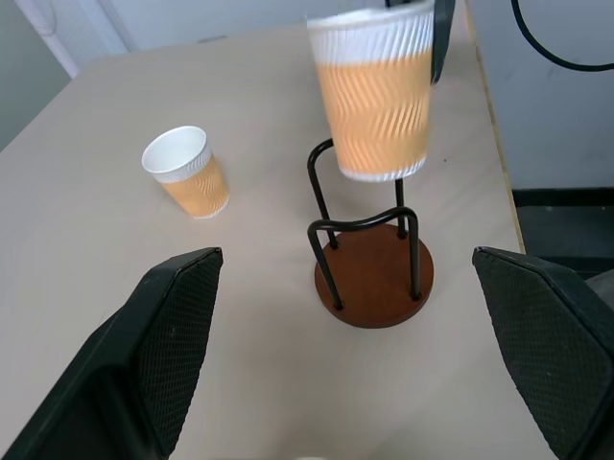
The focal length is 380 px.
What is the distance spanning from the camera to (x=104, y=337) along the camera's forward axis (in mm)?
62

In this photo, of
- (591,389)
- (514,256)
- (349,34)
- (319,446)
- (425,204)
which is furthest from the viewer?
(425,204)

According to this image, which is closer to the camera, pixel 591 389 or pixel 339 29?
pixel 591 389

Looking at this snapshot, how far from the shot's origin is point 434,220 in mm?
358

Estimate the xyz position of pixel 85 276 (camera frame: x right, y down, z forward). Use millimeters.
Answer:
(-248, 51, 421)

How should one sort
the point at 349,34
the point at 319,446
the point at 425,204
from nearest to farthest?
the point at 349,34, the point at 319,446, the point at 425,204

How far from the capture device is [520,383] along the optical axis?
0.081 m

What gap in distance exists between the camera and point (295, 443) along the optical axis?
27.1 cm

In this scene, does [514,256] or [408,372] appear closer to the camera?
[514,256]

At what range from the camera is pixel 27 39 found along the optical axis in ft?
2.895

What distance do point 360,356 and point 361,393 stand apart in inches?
1.08

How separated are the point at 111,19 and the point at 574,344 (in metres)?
1.056

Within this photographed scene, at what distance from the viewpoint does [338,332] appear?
1.032 ft

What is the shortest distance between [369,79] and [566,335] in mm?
162

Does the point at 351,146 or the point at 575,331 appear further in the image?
the point at 351,146

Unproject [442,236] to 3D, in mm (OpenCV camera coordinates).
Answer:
(124, 4, 346)

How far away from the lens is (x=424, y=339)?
295 mm

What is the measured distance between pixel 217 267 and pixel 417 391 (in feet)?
0.755

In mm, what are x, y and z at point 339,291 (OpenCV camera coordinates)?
(28, 52, 327)

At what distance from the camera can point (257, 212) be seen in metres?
0.417

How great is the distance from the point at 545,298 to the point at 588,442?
0.97 inches

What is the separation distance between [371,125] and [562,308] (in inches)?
6.41

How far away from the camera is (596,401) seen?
61 mm
